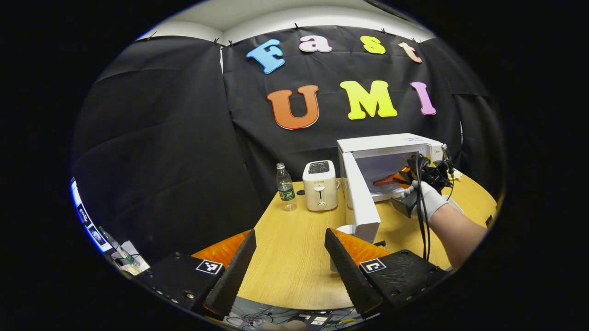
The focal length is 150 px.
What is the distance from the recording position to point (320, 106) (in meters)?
0.790

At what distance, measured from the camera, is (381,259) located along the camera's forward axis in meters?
0.066

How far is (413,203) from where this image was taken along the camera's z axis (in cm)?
20.6

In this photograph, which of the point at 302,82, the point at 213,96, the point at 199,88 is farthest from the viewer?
the point at 302,82

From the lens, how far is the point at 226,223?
2.377 ft

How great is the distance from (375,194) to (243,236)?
50.7cm

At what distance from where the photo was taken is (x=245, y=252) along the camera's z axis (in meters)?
0.098

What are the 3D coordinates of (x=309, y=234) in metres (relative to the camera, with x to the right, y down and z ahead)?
(0.054, 0.238, 0.410)

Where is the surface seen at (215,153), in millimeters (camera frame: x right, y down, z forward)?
(-403, -77, 693)

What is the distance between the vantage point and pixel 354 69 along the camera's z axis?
2.242 feet

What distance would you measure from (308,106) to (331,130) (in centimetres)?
20.6

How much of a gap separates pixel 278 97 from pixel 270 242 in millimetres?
831

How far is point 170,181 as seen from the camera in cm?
48.3

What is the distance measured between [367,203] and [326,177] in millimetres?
321

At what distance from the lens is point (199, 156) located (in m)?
0.618

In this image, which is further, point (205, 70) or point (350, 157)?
point (205, 70)

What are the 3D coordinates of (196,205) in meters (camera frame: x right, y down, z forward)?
(-0.473, 0.218, 0.587)

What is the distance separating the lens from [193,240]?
1.745 ft

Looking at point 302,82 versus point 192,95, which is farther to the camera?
point 302,82

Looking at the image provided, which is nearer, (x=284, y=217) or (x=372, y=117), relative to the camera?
(x=284, y=217)

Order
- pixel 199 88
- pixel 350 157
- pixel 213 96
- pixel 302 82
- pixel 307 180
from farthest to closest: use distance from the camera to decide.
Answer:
pixel 302 82
pixel 213 96
pixel 199 88
pixel 307 180
pixel 350 157

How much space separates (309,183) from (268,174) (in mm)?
477

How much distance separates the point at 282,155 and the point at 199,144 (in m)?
0.480
